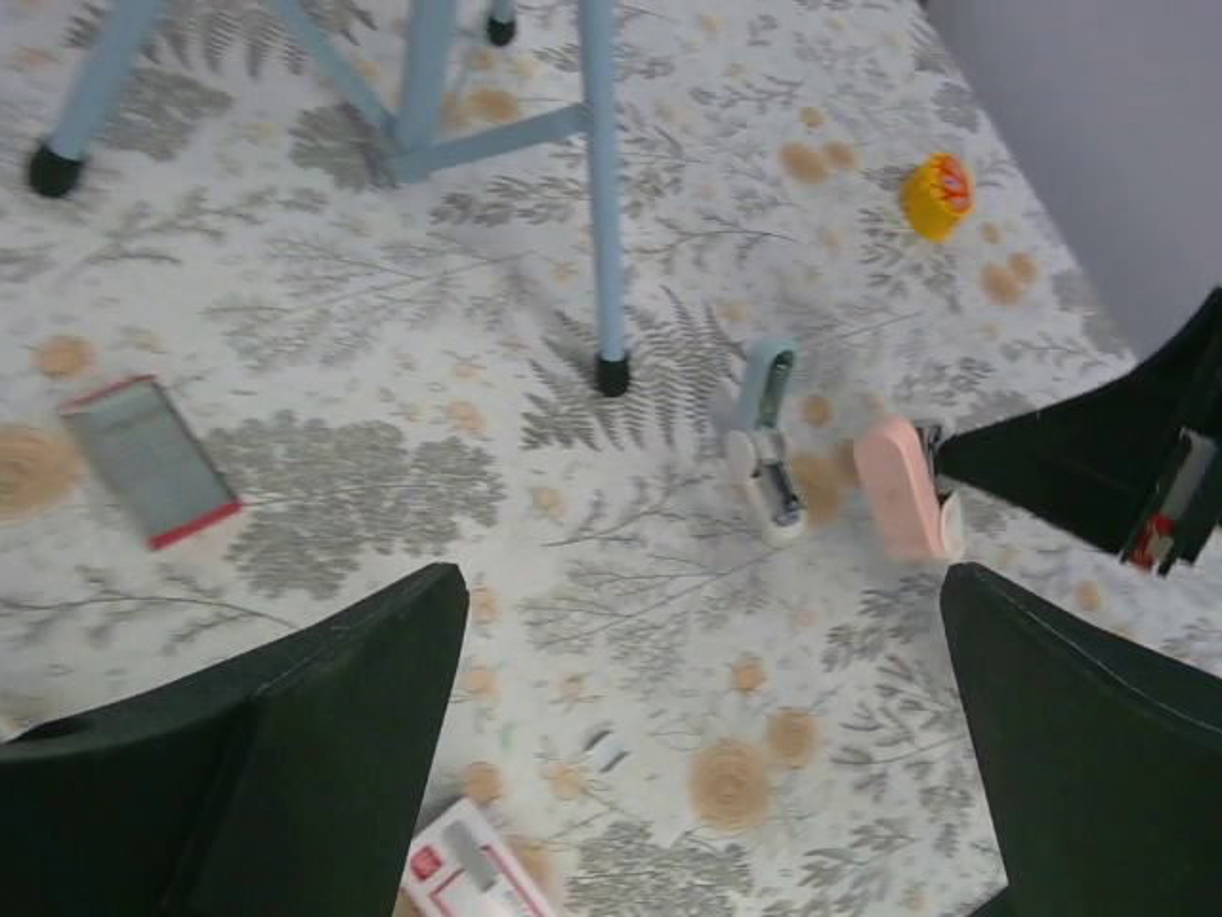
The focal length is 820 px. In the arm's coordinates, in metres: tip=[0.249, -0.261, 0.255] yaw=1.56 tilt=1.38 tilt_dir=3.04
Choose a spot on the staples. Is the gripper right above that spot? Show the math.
Staples: at (606, 749)
Spot straight below the gripper: (464, 757)
Gap right in the picture ≈ 0.062 m
Gap up in the picture ≈ 0.008 m
Picture right, in the arm's axes = (cos(yaw), sin(yaw)) = (cos(1.56), sin(1.56)) = (0.011, 1.000)
Picture up, in the arm's axes = (-sin(yaw), cos(yaw)) = (-1.000, 0.011)
Move = gap right × picture right + gap up × picture up = 0.062 × (0.011, 1.000) + 0.008 × (-1.000, 0.011) = (-0.007, 0.062) m
Goal = tip + move = (0.249, -0.261) + (-0.007, 0.062) = (0.242, -0.199) m
Length of the move = √((-0.007)² + 0.062²) = 0.062 m
Lined up (within 0.02 m)? 0.062 ≥ 0.02, so no
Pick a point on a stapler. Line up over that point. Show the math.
Stapler: at (905, 488)
Spot straight below the gripper: (464, 757)
Gap right in the picture ≈ 0.129 m
Gap up in the picture ≈ 0.088 m
Picture right, in the arm's axes = (cos(yaw), sin(yaw)) = (cos(1.56), sin(1.56)) = (0.011, 1.000)
Picture up, in the arm's axes = (-sin(yaw), cos(yaw)) = (-1.000, 0.011)
Move = gap right × picture right + gap up × picture up = 0.129 × (0.011, 1.000) + 0.088 × (-1.000, 0.011) = (-0.087, 0.130) m
Goal = tip + move = (0.249, -0.261) + (-0.087, 0.130) = (0.162, -0.131) m
Length of the move = √((-0.087)² + 0.130²) = 0.156 m
Lined up to begin with (within 0.02 m)? 0.156 ≥ 0.02, so no
